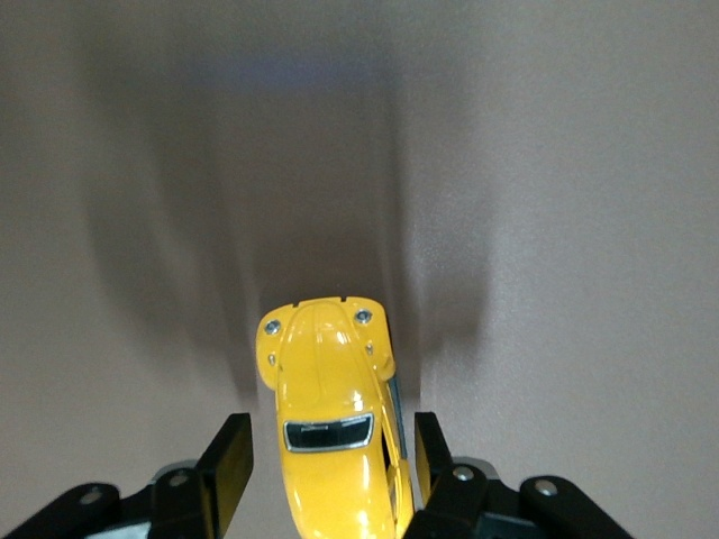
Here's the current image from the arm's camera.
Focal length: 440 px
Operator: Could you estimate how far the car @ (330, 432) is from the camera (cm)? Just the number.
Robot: 12.5
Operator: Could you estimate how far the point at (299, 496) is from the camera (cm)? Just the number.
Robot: 12.8
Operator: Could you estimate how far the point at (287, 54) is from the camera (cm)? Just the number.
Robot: 14.2
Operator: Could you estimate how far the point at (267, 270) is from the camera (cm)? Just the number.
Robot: 15.9
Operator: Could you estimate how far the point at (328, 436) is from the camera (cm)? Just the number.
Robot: 12.5
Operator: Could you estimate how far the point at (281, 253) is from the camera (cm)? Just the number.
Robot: 15.7
